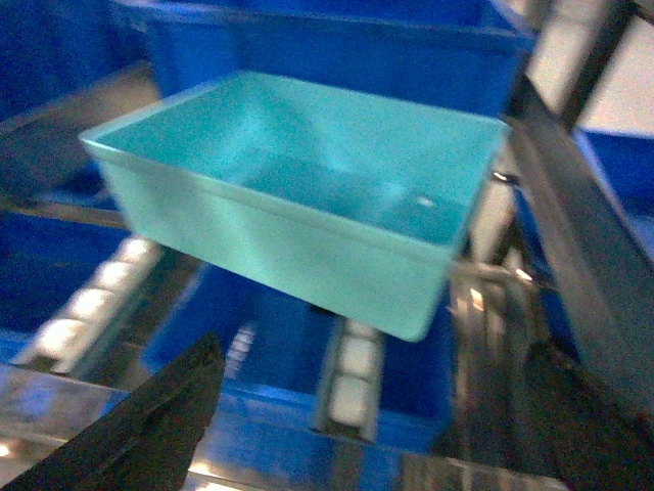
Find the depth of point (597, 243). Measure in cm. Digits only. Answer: 41.8
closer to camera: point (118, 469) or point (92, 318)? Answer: point (118, 469)
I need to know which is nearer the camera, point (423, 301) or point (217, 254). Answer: point (423, 301)
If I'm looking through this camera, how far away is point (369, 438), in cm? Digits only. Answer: 27.2
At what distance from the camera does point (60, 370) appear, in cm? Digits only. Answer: 30.4
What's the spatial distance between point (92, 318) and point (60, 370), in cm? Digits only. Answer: 5.0
